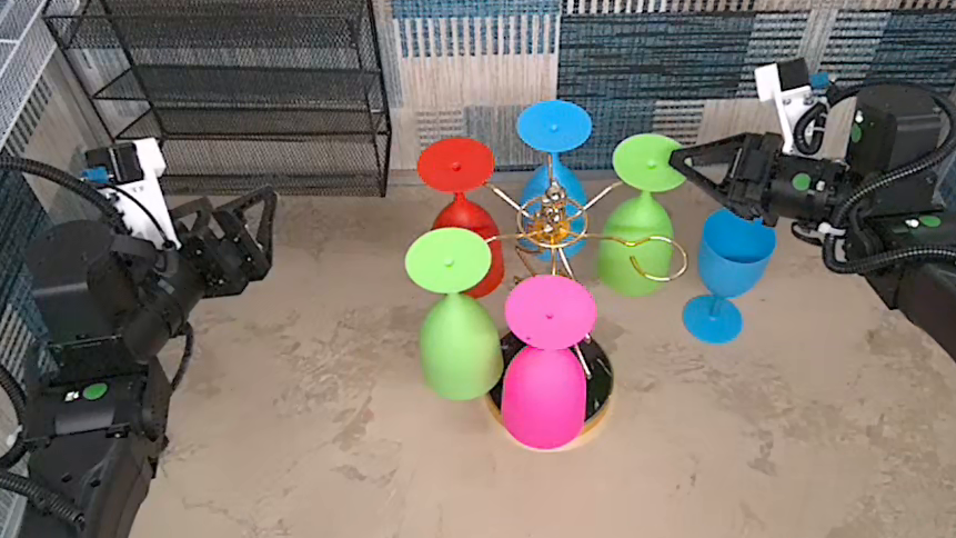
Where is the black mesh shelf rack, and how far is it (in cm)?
(234, 50), 110.2 cm
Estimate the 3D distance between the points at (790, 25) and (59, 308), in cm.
91.9
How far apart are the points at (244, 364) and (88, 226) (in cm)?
48.6
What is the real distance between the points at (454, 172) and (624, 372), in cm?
35.7
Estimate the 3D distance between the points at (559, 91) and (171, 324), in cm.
67.2
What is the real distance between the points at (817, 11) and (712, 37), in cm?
13.3
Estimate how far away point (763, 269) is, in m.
0.960
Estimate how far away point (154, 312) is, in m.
0.640
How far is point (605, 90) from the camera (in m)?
1.167
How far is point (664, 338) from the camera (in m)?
1.047
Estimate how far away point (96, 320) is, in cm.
56.5
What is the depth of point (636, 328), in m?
1.061
